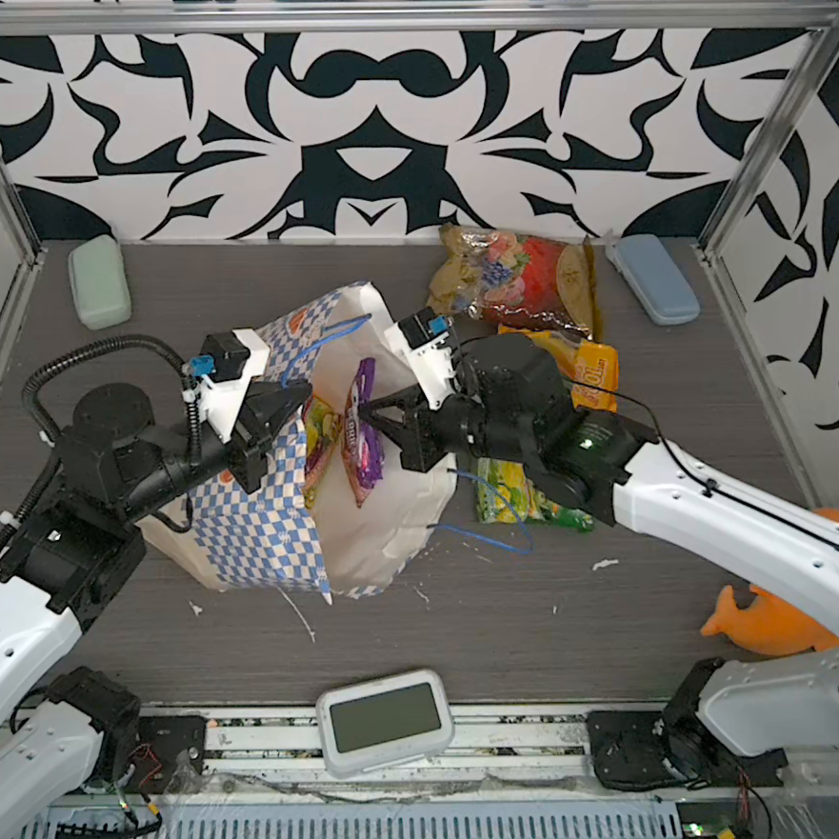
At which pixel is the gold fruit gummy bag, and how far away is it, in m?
(478, 273), 1.142 m
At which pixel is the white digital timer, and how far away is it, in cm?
(366, 728), 73.5 cm
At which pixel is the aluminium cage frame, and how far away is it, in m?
(834, 13), 0.938 m
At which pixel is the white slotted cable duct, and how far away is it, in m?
(308, 826), 0.717 m
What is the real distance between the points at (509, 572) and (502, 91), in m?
0.671
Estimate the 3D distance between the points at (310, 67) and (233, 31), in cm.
11.9
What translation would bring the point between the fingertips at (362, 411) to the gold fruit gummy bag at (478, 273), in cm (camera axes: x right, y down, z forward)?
19.5, -16.9, 37.7
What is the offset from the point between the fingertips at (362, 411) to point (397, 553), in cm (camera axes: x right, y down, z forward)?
3.7, 14.7, -1.1
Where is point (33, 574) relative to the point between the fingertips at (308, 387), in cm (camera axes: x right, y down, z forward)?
-18.8, 11.7, -17.0
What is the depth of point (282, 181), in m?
1.195
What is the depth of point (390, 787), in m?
0.739
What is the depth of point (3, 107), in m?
1.067
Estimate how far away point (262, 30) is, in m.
0.993
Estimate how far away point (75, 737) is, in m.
0.626
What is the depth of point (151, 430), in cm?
52.2
